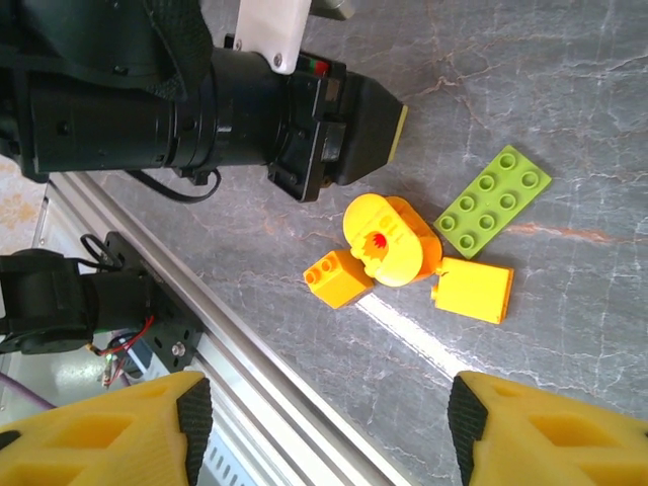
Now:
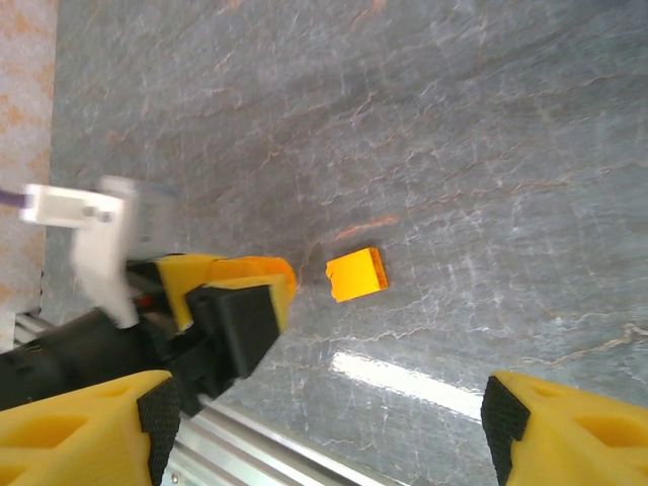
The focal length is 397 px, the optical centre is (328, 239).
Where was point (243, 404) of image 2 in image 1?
[297, 361]
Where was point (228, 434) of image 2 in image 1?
[268, 382]
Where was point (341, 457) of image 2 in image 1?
[403, 469]
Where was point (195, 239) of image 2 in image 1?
hidden
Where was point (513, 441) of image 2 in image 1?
on the gripper
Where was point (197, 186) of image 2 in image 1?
hidden
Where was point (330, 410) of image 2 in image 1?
[408, 418]
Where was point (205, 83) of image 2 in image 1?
out of view
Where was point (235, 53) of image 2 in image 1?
out of view
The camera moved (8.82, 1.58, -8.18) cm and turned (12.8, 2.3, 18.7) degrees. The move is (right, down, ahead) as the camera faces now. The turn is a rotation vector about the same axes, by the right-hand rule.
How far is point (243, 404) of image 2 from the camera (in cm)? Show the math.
Match in image 1: (297, 361)
Lens distortion: small
Corrected for the turn = (297, 361) rotated by (-12.8, -2.3, -18.7) degrees = (338, 473)
Disparity in x = 338 - 243 = 95 px
Pixels from centre = 338 - 328 = 10 px
Depth = (focal length * move right - pixels from centre * move ahead) / disparity = (397 * 8.82 - 10 * (-8.18)) / 95 = (3501.54 - (-81.8)) / 95 = 3583.34 / 95 = 37.7 cm
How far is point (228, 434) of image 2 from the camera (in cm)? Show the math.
Match in image 1: (268, 382)
Lens distortion: small
Corrected for the turn = (268, 382) rotated by (-12.8, -2.3, -18.7) degrees = (315, 509)
Disparity in x = 315 - 228 = 87 px
Pixels from centre = 315 - 328 = -13 px
Depth = (focal length * move right - pixels from centre * move ahead) / disparity = (397 * 8.82 - (-13) * (-8.18)) / 87 = (3501.54 - 106.34) / 87 = 3395.2 / 87 = 39.0 cm
